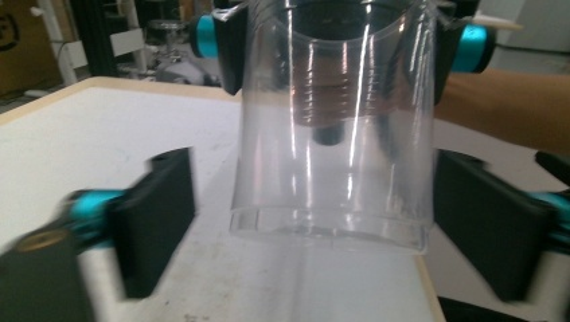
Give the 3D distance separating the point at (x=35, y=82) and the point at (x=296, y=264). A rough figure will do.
2615mm
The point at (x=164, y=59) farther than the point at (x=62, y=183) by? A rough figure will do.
2348mm
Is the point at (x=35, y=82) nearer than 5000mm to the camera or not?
yes
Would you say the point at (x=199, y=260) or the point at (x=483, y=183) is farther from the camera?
the point at (x=199, y=260)
